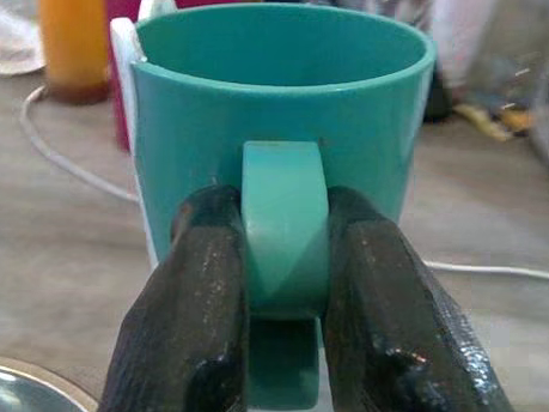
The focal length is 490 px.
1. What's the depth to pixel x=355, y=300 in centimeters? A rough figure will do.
6 centimetres
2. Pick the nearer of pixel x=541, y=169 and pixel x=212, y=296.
pixel x=212, y=296
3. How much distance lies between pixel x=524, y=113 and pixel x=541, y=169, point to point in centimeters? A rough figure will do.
13 centimetres
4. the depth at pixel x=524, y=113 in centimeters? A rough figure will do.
51 centimetres
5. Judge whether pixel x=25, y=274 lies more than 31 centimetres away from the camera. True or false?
false
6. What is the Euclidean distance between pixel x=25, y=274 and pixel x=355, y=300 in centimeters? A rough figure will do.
22 centimetres
